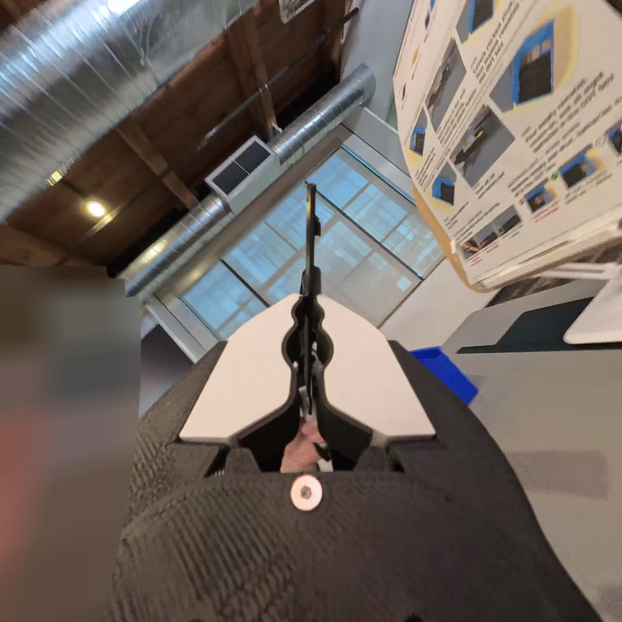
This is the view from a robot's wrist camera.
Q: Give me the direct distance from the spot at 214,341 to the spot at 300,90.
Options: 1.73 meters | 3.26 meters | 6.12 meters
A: 3.26 meters
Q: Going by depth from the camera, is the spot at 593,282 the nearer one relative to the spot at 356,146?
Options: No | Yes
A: Yes
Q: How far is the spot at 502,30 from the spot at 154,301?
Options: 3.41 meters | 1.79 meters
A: 3.41 meters
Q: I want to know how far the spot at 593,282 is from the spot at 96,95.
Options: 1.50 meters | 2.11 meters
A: 2.11 meters
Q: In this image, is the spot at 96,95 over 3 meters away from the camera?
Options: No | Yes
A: No
